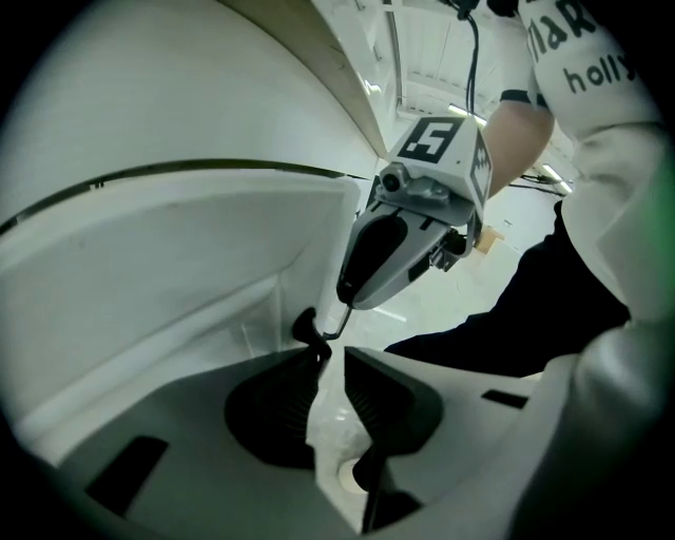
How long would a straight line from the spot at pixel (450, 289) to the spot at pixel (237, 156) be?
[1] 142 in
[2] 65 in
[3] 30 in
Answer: 2
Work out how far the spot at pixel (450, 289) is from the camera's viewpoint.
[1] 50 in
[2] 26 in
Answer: 1
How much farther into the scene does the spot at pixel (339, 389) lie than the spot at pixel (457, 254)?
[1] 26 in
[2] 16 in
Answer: 2
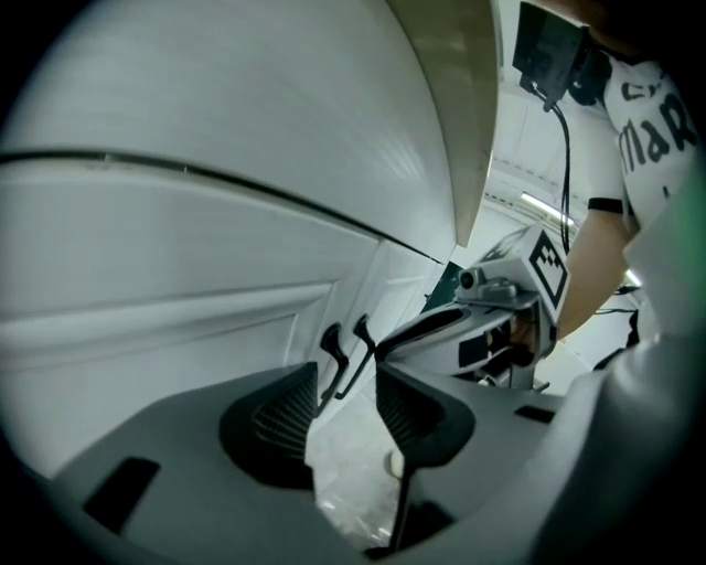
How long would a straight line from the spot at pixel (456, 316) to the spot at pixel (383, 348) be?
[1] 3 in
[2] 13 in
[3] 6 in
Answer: 1
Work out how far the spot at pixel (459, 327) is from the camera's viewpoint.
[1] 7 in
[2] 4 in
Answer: 2
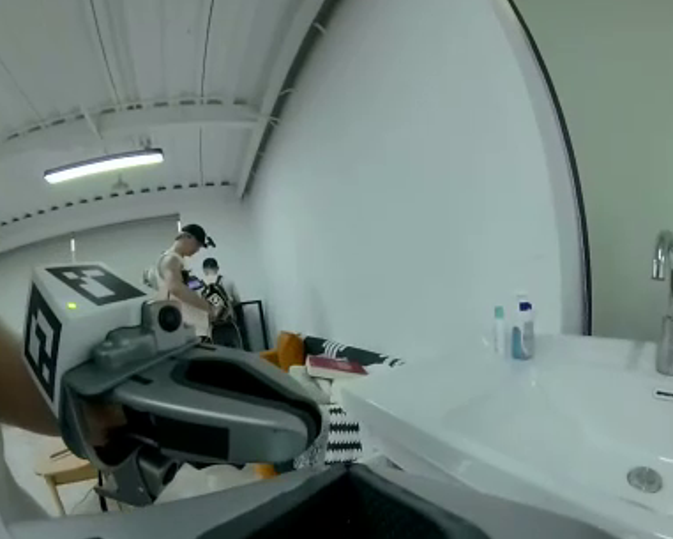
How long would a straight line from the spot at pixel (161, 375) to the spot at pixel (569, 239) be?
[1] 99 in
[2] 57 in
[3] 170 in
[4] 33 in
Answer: 4
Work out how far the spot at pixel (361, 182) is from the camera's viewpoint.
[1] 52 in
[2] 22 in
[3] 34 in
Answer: 1
